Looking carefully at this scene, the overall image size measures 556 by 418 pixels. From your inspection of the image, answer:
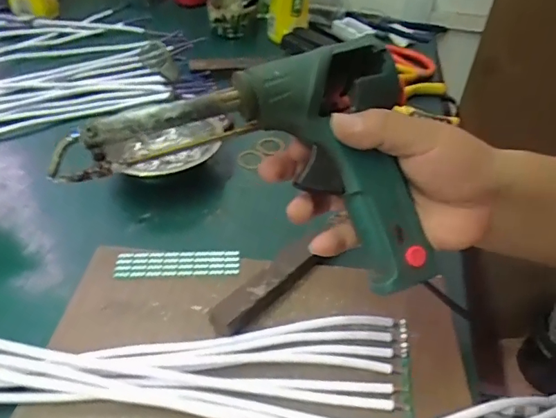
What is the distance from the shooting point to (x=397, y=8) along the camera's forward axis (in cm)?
68.6

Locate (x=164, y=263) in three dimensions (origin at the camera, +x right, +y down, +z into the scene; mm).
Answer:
(-96, 46, 385)

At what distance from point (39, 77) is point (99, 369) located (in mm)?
423

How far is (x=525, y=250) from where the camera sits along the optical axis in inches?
11.35

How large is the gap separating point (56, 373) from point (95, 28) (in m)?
0.543

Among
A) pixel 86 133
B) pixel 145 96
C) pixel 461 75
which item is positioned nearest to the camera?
pixel 86 133

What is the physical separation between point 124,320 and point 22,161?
261 mm

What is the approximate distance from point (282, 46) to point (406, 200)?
0.441 m

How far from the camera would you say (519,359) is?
3.668 ft

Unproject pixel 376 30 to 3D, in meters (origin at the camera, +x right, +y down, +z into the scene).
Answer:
(0.142, -0.258, 0.656)

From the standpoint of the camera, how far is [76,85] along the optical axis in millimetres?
568

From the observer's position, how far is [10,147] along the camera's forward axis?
498 mm

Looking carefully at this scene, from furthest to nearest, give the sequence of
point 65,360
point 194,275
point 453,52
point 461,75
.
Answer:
point 461,75 → point 453,52 → point 194,275 → point 65,360

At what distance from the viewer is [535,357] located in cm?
106.8

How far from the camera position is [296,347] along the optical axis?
12.96 inches

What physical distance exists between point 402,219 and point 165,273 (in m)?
0.209

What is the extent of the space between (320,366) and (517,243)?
0.155 metres

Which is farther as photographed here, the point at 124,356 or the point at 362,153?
the point at 124,356

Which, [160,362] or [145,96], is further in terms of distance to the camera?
[145,96]

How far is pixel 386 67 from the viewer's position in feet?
0.829

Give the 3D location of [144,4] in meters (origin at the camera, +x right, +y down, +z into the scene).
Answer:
(-0.222, -0.339, 0.752)

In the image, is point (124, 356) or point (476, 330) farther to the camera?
point (476, 330)

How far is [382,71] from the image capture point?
25.0cm
